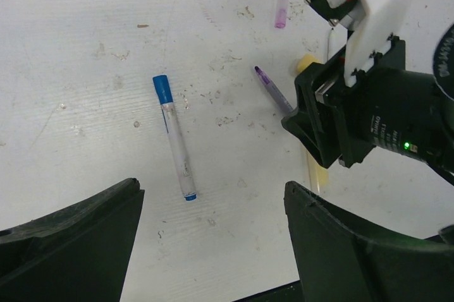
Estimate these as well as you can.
### To keep clear of the white-grey pen at (177, 147), which way should the gripper head, right or left, from the camera's view?
right

### Reading the photo as a north-up map, which of the white-grey pen at (177, 147) or the blue cap at (162, 89) would you reach first when walking in from its southern edge?
the white-grey pen

